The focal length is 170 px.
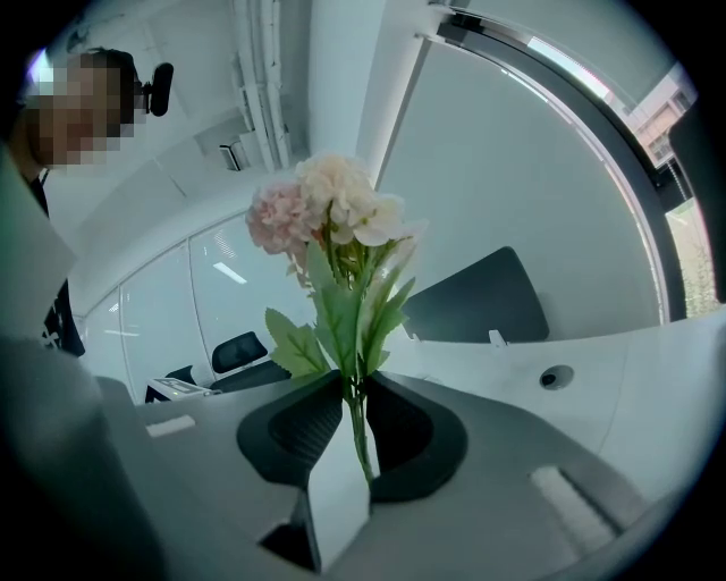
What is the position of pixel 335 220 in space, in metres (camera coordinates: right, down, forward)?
(-0.015, -0.037, 0.091)

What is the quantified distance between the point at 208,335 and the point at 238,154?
1.778 metres

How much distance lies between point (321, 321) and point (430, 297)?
0.622m

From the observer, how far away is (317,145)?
121.9 centimetres

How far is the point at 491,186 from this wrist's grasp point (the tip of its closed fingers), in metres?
0.594

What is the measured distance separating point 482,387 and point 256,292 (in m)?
1.387

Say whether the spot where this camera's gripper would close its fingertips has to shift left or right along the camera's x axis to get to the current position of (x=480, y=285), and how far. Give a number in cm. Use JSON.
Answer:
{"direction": "right", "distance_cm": 32.0}

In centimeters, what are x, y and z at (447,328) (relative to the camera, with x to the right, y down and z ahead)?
(33.1, 16.0, 61.9)

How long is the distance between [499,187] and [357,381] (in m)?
0.591

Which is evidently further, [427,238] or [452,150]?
[427,238]

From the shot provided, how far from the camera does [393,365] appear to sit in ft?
2.398

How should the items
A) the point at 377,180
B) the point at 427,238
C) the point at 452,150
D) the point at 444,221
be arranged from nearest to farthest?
the point at 452,150 < the point at 444,221 < the point at 427,238 < the point at 377,180

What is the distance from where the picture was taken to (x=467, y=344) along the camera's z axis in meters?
0.538

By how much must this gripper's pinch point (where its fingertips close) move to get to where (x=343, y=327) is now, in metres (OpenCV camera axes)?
(-0.004, -0.031, -0.013)

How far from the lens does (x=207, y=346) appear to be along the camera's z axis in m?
0.984

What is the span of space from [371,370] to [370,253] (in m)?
0.068

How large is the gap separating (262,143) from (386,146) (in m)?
1.229

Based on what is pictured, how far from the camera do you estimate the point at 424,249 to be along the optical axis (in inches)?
31.43

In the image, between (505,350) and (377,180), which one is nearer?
(505,350)

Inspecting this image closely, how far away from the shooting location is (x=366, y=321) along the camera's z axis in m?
0.096

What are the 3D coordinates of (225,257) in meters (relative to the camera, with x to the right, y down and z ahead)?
(-1.137, -0.251, 1.188)

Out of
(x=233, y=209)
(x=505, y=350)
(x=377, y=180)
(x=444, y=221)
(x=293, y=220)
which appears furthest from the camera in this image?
(x=233, y=209)

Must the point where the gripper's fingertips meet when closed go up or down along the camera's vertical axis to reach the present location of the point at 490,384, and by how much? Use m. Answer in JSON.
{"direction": "down", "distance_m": 0.157}

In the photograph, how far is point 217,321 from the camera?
1051 mm

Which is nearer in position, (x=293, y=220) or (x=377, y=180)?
(x=293, y=220)

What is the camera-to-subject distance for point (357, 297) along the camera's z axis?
94 mm

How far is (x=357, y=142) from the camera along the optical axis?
2.212ft
